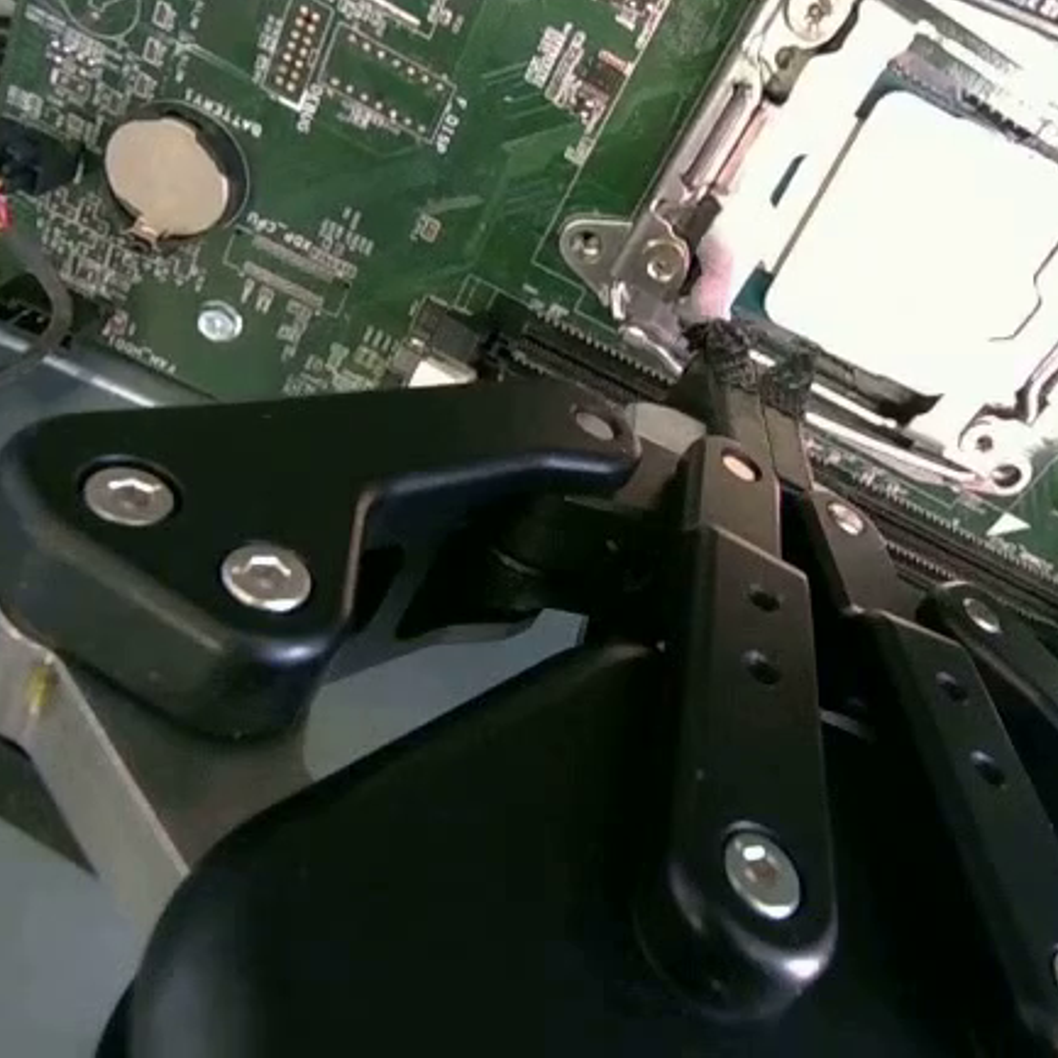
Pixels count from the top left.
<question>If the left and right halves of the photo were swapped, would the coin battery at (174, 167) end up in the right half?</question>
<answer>Yes</answer>
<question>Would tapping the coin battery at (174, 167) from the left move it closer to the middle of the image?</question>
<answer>Yes</answer>
